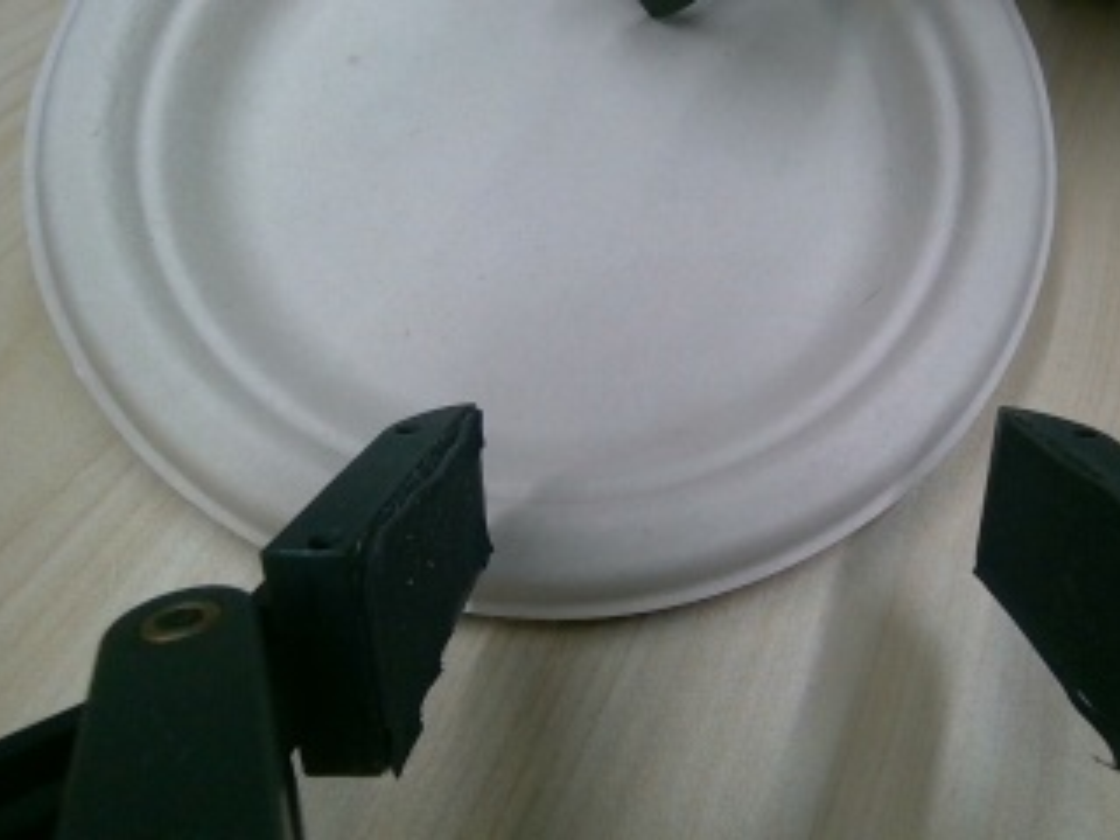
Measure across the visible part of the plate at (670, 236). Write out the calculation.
Physical span ≈ 16.4 cm
Edge pixels: (50, 309), (1027, 309)
Apparent span = 1027 − 50 = 977 px
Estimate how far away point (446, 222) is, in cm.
14.4
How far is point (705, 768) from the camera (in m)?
0.104
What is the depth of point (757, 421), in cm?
12.5
